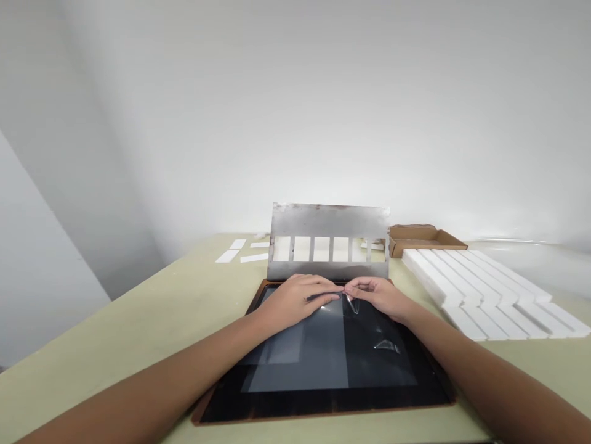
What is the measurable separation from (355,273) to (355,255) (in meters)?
0.058

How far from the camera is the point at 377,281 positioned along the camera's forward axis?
347mm

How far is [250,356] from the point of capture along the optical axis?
1.017 ft

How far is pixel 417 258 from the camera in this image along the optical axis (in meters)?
0.488

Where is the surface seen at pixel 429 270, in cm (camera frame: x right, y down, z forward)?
(33.0, 16.3, 42.6)

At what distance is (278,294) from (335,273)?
16.9 cm

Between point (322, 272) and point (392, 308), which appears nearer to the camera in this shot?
point (392, 308)

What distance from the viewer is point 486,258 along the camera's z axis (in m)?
0.466

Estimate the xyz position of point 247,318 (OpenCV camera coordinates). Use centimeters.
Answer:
(-6.8, 19.0, 31.7)

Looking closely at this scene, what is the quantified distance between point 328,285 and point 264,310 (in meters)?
0.109

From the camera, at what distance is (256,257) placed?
620mm

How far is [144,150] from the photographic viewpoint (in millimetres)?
760

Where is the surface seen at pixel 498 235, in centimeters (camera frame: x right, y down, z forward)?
(84.1, 7.8, 64.6)

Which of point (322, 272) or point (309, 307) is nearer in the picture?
point (309, 307)

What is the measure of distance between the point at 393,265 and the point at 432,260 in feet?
0.371

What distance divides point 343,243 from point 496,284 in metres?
0.379

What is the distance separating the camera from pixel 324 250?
466mm

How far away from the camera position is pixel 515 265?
518 millimetres

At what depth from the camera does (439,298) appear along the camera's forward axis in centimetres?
36.1

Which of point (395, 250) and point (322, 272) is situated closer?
point (322, 272)

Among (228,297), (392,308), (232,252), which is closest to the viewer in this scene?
(392,308)

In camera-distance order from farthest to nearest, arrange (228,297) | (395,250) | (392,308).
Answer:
(395,250) → (228,297) → (392,308)

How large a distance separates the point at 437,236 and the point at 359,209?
47.9 centimetres
